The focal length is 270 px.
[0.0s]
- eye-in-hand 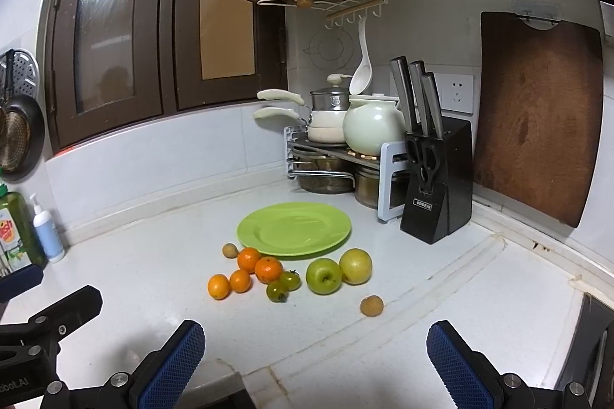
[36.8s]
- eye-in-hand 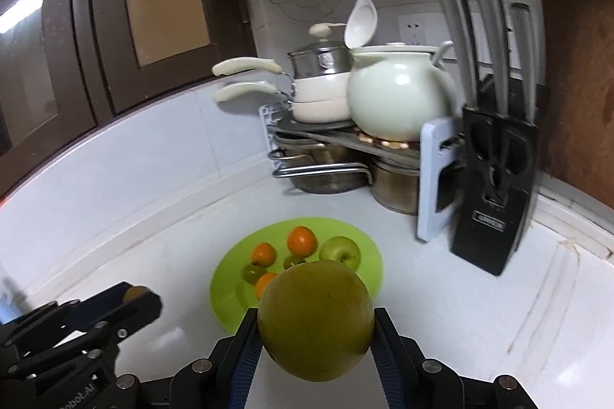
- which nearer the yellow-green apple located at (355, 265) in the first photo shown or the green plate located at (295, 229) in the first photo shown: yellow-green apple
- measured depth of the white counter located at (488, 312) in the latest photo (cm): 25.6
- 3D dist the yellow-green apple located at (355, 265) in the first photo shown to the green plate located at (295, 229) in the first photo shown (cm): 20.4
